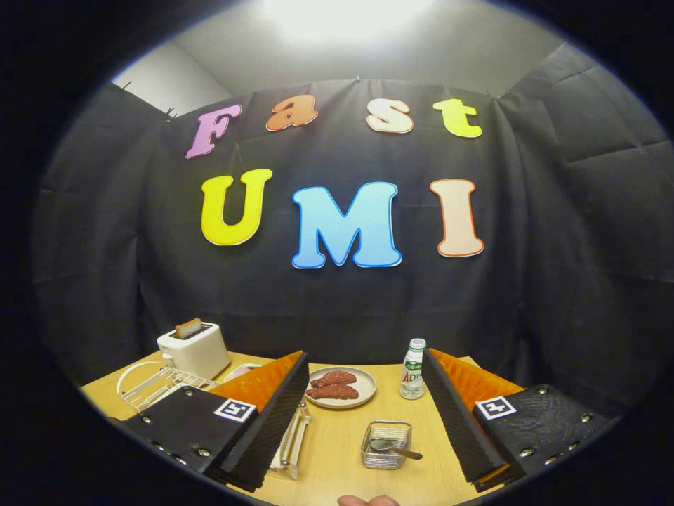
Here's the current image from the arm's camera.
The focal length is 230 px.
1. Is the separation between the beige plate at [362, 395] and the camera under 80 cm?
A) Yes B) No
A
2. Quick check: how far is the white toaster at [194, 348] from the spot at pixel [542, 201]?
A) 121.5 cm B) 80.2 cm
A
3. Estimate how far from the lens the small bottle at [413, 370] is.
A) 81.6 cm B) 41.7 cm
B
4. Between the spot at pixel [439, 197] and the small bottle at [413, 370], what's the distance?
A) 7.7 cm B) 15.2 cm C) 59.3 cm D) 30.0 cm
C
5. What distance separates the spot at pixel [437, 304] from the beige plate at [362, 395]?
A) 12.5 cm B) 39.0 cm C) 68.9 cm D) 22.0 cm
B
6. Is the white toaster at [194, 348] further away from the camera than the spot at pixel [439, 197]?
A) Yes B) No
B
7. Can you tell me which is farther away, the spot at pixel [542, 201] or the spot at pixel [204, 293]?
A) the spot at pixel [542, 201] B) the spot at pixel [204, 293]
B
